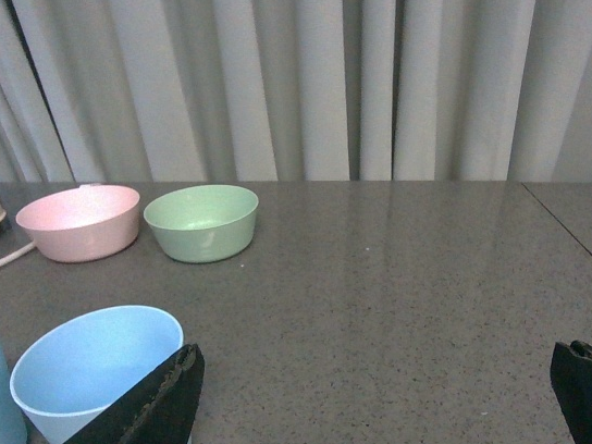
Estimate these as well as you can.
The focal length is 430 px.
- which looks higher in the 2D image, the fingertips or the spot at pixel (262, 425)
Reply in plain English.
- In the 2D image, the fingertips appear higher than the spot at pixel (262, 425).
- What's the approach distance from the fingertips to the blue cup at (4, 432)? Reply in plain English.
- Looking down the gripper's axis, the fingertips are behind the blue cup at (4, 432) by 3.1 in.
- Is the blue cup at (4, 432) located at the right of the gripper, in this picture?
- No
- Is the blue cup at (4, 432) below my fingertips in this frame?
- Yes.
